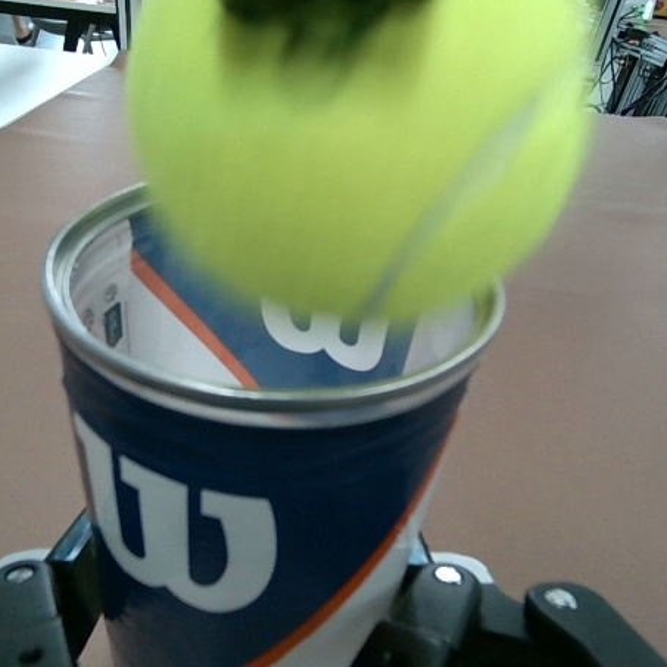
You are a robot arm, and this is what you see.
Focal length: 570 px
Query: teleop check: sideways distance from claw to the tennis ball at (377, 173)? [cm]
Result: right: 2.3 cm
Query: From the wrist camera's point of view, how high or low is the can at (259, 442) relative to the gripper's aim? [cm]
Result: up: 5.3 cm
Query: What lateral offset do the fingertips have to make up to be aligned with the can at (259, 442)? [cm]
Result: right: 0.7 cm
Query: Looking at the wrist feed, should the fingers be moved up or down to point at the tennis ball at (377, 173)?
Result: up
